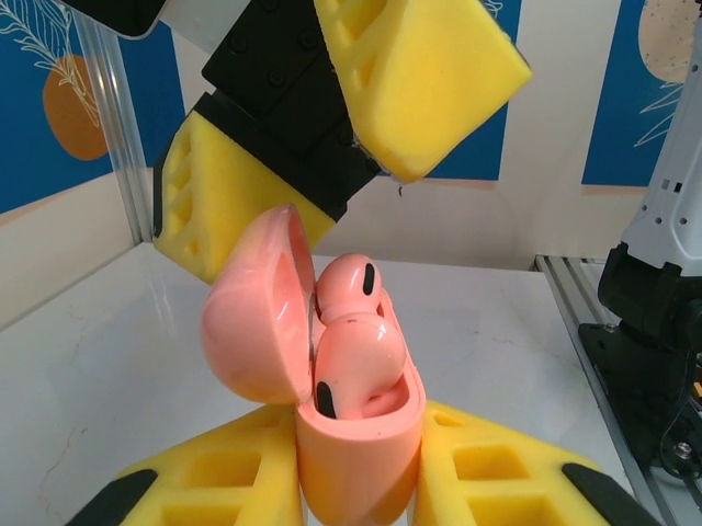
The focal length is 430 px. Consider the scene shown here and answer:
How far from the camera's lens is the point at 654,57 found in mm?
572

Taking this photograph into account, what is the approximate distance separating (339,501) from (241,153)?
101 millimetres

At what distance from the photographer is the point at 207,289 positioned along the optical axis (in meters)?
0.636

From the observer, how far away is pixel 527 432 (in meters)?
0.390

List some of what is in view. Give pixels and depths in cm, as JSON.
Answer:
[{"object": "salmon-pink charging case", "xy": [357, 444], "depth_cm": 6.1}]

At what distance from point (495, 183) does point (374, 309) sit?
0.658 meters

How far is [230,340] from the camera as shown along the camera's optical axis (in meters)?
0.058

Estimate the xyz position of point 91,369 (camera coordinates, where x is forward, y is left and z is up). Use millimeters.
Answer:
(478, 291, -120)

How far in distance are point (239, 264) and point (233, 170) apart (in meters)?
0.066

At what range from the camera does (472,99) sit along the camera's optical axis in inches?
3.04

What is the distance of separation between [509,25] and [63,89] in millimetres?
666

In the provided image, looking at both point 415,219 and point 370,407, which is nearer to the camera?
point 370,407

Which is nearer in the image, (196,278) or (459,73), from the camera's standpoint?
(459,73)

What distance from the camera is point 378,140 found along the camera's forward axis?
0.071 m

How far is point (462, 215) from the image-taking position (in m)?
0.717

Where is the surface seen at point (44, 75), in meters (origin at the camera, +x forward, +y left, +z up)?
(0.623, 0.448, 0.274)

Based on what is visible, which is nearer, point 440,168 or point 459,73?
point 459,73

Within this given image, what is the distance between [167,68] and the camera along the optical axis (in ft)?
2.332
